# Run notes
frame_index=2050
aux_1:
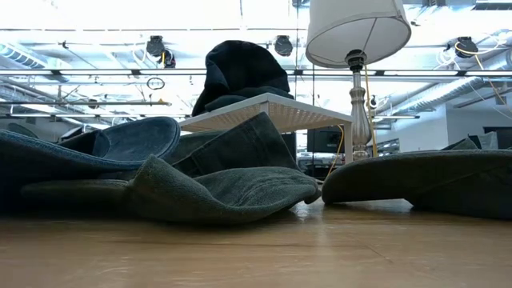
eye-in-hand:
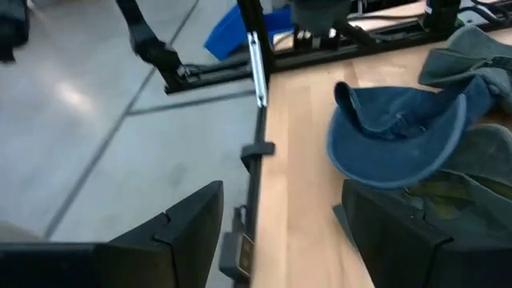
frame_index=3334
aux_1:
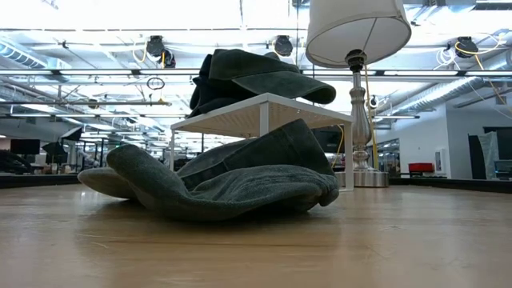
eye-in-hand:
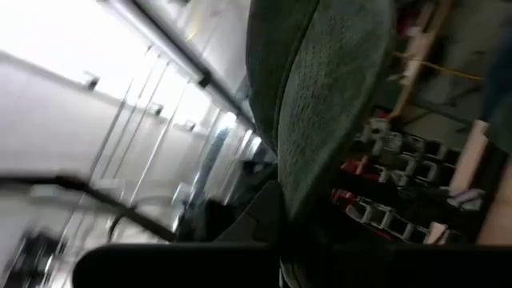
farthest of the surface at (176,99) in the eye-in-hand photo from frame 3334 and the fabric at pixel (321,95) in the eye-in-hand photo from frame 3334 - The surface at (176,99) in the eye-in-hand photo from frame 3334
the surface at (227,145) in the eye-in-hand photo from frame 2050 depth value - 69.6 inches
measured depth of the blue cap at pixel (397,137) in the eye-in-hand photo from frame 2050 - 14.9 inches
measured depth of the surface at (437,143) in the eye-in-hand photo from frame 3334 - 82.0 inches
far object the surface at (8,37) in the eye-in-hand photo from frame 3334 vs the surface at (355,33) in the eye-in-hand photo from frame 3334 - The surface at (8,37) in the eye-in-hand photo from frame 3334
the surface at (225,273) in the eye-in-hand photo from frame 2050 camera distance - 11.8 inches
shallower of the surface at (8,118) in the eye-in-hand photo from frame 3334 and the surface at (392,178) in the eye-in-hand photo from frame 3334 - The surface at (8,118) in the eye-in-hand photo from frame 3334
